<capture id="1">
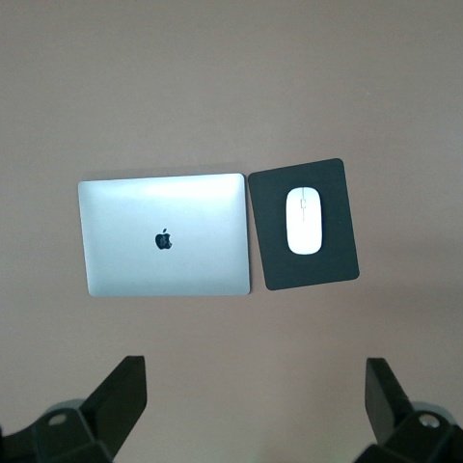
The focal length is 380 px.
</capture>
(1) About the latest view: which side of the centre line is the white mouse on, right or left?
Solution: right
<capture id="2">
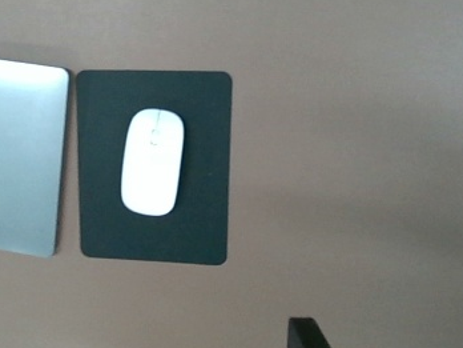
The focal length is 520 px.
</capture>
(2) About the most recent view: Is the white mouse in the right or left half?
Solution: left
